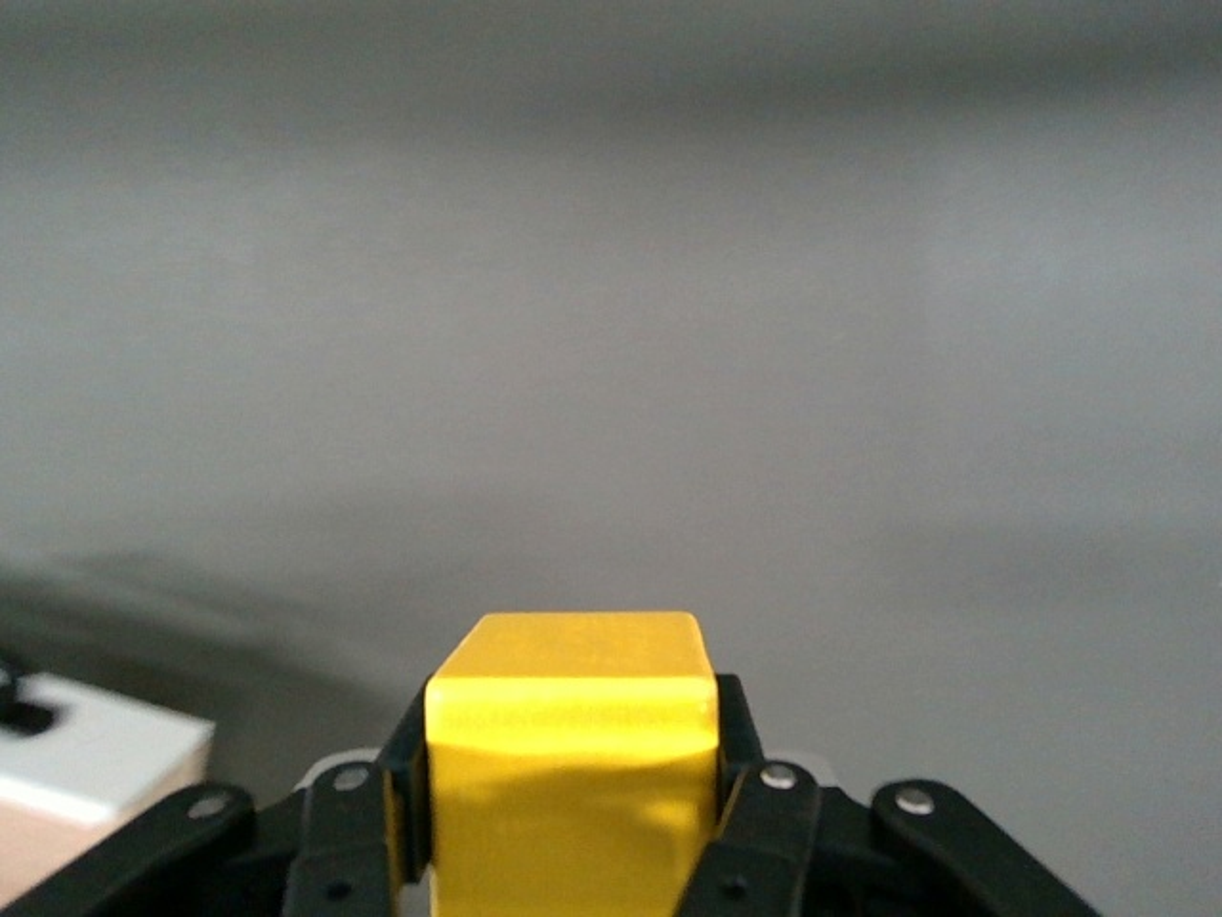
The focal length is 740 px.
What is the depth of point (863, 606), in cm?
50.4
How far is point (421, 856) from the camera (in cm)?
12.9
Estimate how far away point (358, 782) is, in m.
0.12
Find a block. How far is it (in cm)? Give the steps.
Location: (569, 721)
Opposite edges: (430, 764), (715, 764)
Size in pixels = 715 - 430 = 285 px
Physical size ≈ 4.7 cm
Depth = focal length · physical size / size in pixels = 740 · 4.7 / 285 = 12.2 cm
